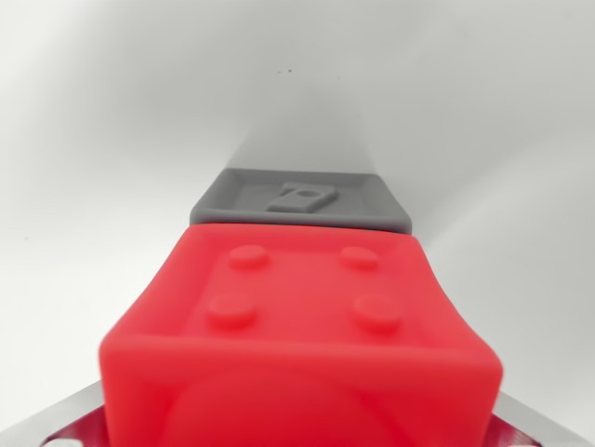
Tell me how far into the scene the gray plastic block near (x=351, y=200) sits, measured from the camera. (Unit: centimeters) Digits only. 14.0
